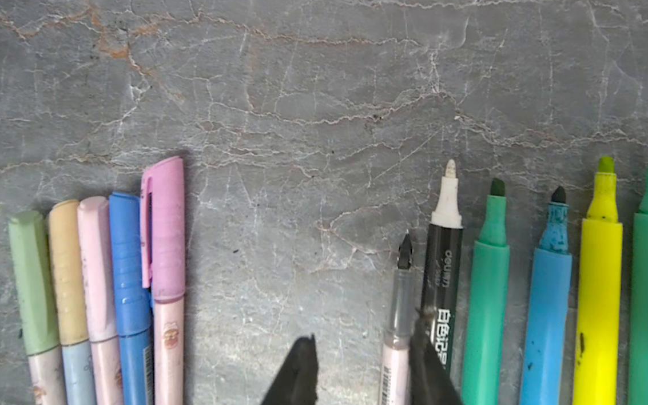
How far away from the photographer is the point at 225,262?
191 millimetres

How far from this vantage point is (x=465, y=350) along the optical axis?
177mm

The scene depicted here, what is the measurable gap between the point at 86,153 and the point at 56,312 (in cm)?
6.8

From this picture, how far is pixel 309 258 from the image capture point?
0.607ft

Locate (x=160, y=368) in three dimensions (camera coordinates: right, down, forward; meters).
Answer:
(-0.069, 0.065, 0.189)

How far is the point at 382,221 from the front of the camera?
7.03 inches

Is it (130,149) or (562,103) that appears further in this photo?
(130,149)

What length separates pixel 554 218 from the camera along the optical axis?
0.16m

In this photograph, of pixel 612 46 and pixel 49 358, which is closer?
pixel 612 46

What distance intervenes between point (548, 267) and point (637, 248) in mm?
39

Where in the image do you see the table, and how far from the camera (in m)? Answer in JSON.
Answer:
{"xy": [332, 47], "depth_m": 0.176}

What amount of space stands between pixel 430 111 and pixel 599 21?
87 millimetres

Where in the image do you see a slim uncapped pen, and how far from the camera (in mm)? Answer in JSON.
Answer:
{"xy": [393, 380], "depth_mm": 172}

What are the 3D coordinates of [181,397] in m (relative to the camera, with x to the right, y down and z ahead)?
(-0.062, 0.079, 0.195)

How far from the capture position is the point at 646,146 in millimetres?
160

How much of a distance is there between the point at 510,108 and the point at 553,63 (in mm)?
28

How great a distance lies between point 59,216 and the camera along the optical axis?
187 millimetres

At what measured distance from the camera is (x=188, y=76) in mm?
186

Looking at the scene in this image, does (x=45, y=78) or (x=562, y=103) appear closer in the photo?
(x=562, y=103)
